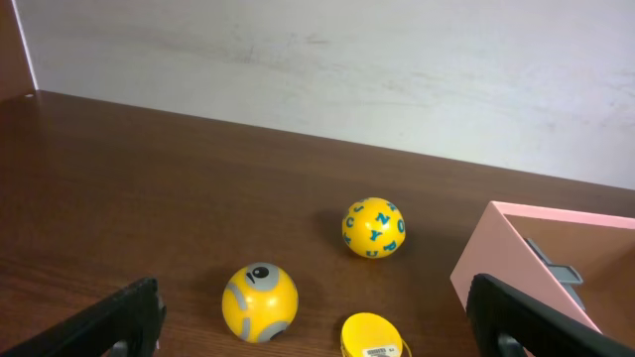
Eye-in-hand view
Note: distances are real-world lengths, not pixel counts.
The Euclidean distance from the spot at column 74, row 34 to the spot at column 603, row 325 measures 0.854 metres.
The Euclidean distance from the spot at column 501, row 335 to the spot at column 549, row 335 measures 0.019 metres.
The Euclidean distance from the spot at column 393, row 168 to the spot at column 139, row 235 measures 0.393 metres.
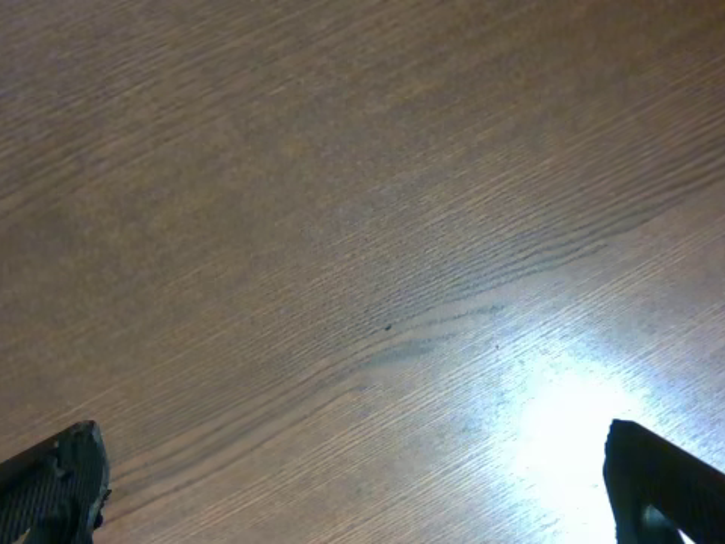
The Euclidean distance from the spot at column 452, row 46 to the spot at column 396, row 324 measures 0.161 metres.
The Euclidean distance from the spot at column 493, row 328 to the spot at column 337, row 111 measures 0.154 metres.
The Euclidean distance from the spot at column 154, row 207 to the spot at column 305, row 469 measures 0.168 metres.
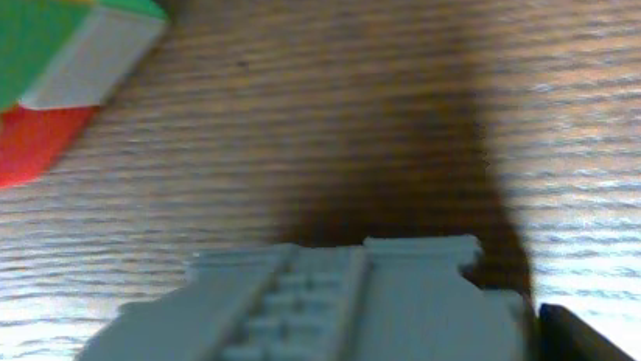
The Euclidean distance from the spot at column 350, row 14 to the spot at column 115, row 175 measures 0.063 metres.
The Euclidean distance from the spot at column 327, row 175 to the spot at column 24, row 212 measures 0.073 metres.
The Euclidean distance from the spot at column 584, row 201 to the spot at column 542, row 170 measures 0.010 metres.
